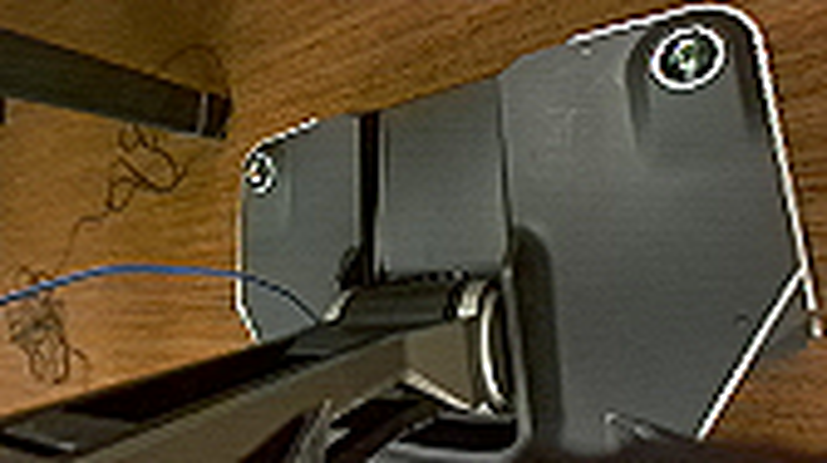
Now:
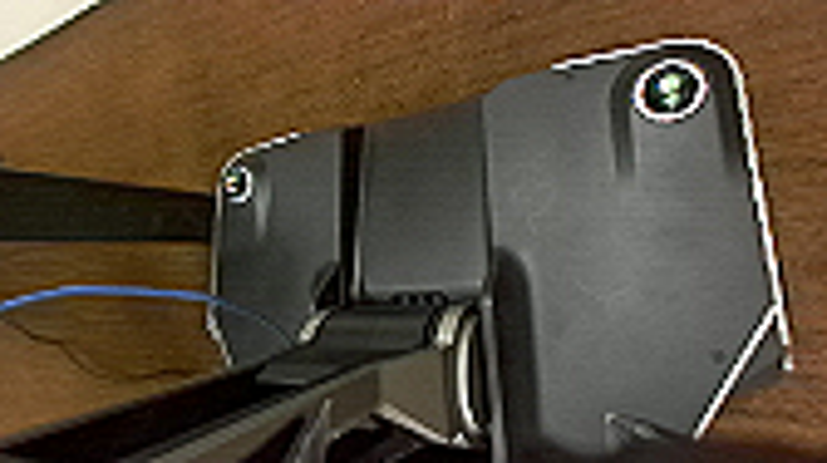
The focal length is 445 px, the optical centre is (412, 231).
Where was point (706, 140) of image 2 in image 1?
[726, 105]
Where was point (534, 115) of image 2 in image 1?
[550, 90]
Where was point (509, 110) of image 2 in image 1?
[525, 87]
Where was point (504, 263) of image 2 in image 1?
[524, 238]
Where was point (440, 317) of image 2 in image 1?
[462, 291]
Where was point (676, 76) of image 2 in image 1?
[695, 42]
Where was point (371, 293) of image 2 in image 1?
[394, 272]
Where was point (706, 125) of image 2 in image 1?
[726, 90]
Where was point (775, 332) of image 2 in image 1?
[800, 296]
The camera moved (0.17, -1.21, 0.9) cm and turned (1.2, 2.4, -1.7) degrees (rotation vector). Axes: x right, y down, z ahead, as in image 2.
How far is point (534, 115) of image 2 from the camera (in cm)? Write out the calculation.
In image 1: (550, 90)
Lens distortion: small
Corrected for the turn = (550, 90) rotated by (-1.2, -2.4, 1.7) degrees = (533, 106)
Shift in y = 106 - 115 = -9 px, too small to triangulate
Estimated depth: about 45.0 cm
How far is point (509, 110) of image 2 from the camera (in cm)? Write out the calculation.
In image 1: (525, 87)
Lens distortion: small
Corrected for the turn = (525, 87) rotated by (-1.2, -2.4, 1.7) degrees = (509, 102)
Shift in y = 102 - 110 = -8 px, too small to triangulate
Estimated depth: about 46.2 cm
